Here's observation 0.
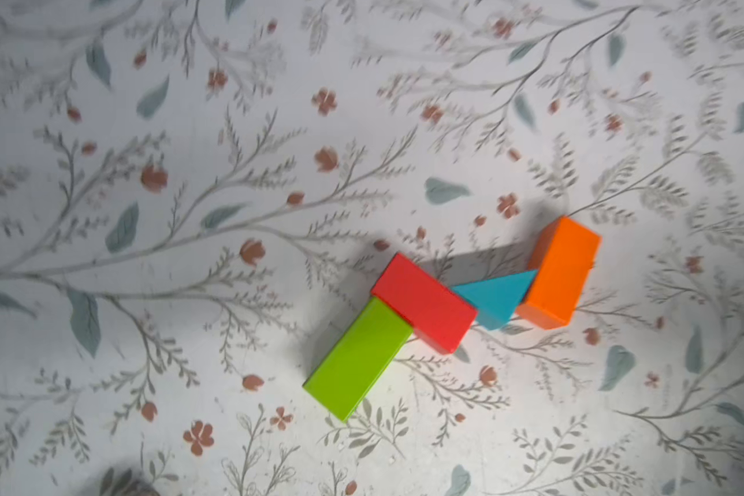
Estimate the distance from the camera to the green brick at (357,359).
Approximately 8.3 inches.
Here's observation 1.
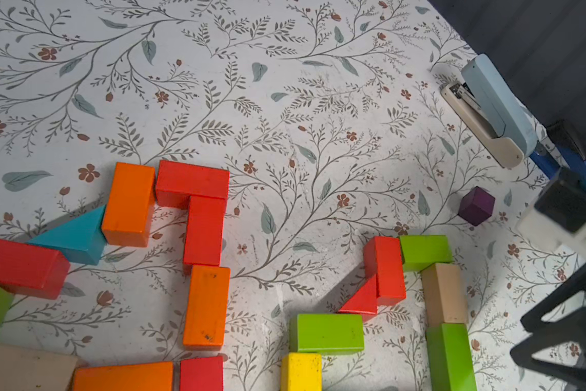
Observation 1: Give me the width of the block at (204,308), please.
About 1.1 inches, judging by the image.
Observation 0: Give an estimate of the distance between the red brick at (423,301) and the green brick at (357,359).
approx 1.9 inches
